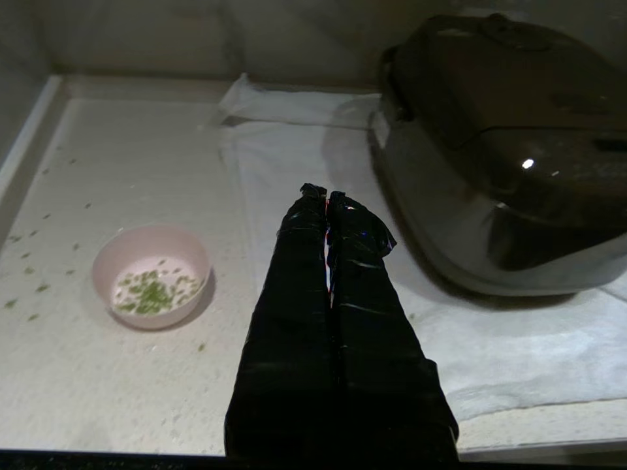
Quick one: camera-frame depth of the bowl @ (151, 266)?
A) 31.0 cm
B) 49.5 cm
B

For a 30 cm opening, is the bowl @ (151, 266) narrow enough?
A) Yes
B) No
A

